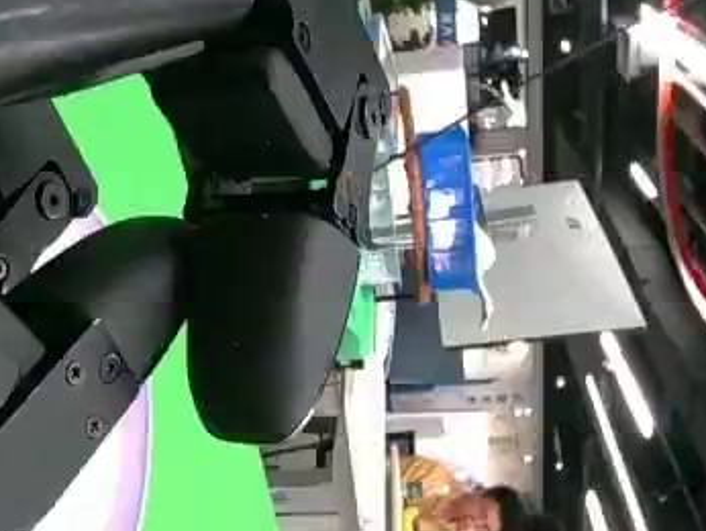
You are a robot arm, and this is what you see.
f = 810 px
Let me know the depth of the spot at (x=674, y=160). Give it in m.
5.7
Which one is less deep in the scene, the person at pixel (x=464, y=513) or the spot at (x=592, y=368)?
person at pixel (x=464, y=513)
how far between the spot at (x=592, y=368) and the person at pixel (x=464, y=513)
Give it in m.
3.3
I'd like the distance from the camera to the spot at (x=343, y=417). Give it in m.
1.3
Estimate the camera's range to the spot at (x=286, y=487). Give it in m.
1.4
Pick the nearer of the spot at (x=564, y=415) and the spot at (x=578, y=295).
spot at (x=578, y=295)
